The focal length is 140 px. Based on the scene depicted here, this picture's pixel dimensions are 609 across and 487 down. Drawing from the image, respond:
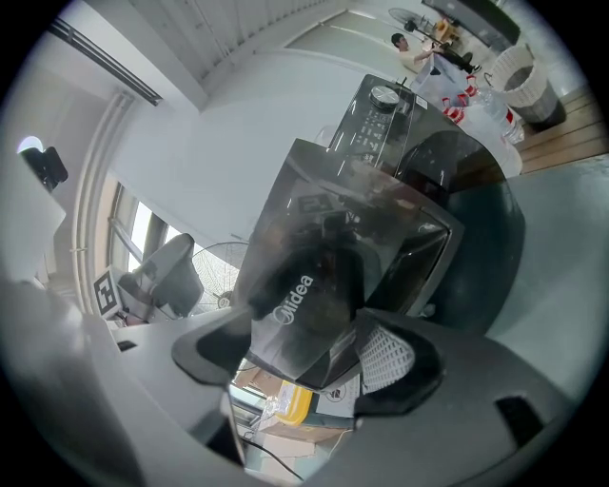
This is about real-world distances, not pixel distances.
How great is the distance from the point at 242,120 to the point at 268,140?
382mm

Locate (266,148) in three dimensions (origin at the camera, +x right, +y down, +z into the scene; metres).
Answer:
(-0.295, -0.725, 1.006)

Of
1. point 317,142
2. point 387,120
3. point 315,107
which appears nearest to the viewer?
point 387,120

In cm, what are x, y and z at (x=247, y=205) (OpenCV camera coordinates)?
(-43.0, -26.4, 103.9)

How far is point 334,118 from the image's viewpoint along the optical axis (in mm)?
961

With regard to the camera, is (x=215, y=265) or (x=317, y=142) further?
(x=215, y=265)

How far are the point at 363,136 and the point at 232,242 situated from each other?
1087mm

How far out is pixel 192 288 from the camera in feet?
0.62

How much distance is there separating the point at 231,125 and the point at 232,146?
255 millimetres

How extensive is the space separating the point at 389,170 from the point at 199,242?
54.17 inches

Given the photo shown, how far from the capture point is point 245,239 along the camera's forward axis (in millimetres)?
1050

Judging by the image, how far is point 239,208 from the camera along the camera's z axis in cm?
104.5

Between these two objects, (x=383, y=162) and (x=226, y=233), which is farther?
(x=226, y=233)

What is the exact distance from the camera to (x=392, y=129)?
22.2cm

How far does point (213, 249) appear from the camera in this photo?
1078 mm

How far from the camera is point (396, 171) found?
23.3 centimetres

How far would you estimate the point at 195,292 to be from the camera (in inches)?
7.66

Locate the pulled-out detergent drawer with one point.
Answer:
[303,285]
